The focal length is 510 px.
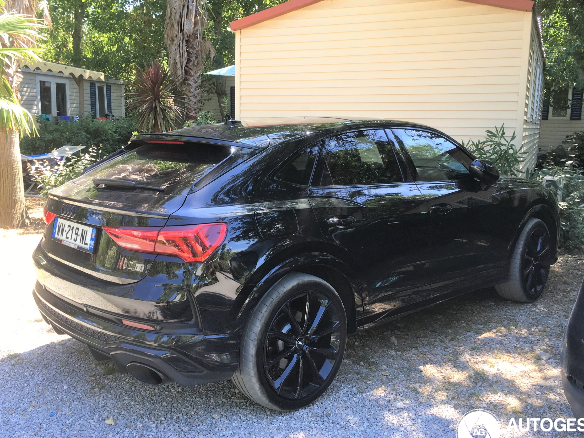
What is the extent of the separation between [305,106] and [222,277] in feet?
25.1

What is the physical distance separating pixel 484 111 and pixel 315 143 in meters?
6.10

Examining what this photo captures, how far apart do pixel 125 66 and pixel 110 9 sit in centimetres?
284

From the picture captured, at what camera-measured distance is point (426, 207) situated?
3497 mm

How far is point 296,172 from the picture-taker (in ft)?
9.70

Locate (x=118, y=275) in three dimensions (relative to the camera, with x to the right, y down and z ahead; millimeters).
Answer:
(-865, 279, 2539)

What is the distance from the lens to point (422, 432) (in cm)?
275

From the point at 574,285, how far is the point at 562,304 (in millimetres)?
659

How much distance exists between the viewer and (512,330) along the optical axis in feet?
13.5

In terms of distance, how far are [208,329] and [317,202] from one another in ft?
3.10

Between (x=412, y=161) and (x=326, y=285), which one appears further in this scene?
(x=412, y=161)

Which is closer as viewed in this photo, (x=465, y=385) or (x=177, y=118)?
(x=465, y=385)

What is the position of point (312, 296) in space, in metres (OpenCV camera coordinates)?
(0.11, 0.44, 2.89)

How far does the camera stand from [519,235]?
438 cm

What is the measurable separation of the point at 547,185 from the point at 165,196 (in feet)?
18.1

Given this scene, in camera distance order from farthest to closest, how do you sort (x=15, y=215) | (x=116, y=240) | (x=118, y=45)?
(x=118, y=45), (x=15, y=215), (x=116, y=240)

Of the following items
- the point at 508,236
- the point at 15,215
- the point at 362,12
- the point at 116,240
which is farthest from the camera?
the point at 362,12

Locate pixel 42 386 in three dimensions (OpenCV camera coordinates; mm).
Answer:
(-1548, 1039, 3178)

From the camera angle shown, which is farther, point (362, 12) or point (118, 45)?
point (118, 45)

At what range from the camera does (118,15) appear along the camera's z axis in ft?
75.8

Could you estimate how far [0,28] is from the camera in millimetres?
6050

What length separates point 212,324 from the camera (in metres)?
2.50

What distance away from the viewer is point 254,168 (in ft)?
9.06
